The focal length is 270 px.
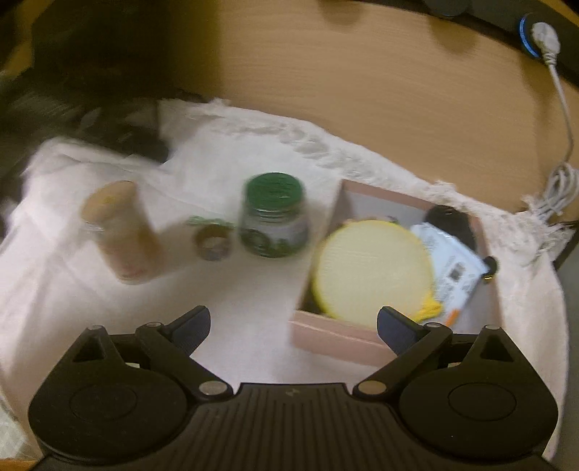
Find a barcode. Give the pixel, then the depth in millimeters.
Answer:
[456,270], 221 millimeters

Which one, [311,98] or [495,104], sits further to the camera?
[311,98]

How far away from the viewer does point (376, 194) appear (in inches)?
12.08

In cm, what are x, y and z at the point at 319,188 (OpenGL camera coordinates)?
(3.3, 7.9, -34.4)

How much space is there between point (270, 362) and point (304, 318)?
7.0 cm

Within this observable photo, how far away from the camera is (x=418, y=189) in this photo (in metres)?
0.325

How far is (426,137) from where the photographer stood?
300mm

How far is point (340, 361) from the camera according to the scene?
0.227 meters

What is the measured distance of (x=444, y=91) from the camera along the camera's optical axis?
25.0 centimetres

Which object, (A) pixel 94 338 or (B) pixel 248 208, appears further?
(B) pixel 248 208

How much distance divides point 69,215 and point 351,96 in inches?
17.99

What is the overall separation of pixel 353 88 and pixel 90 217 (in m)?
0.348

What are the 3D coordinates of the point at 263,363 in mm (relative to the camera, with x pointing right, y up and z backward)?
(-28, -103, -227)

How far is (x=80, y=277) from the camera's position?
0.274 m

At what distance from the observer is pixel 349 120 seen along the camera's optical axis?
0.336 meters

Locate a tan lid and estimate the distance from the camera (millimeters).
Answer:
[108, 202], 228 millimeters

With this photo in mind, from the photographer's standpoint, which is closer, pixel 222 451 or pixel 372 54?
pixel 222 451

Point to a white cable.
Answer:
(562, 182)

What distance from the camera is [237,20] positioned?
29.1cm

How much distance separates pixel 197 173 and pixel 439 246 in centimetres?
34.4
